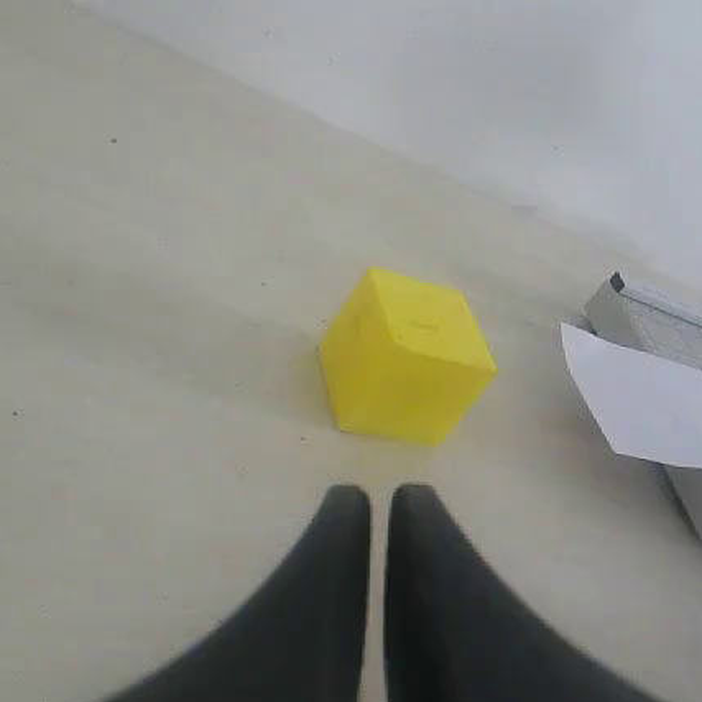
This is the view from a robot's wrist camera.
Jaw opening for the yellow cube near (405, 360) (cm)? 9 centimetres
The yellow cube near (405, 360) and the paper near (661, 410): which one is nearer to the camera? the yellow cube
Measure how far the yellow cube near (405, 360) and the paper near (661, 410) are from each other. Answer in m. 0.22 metres
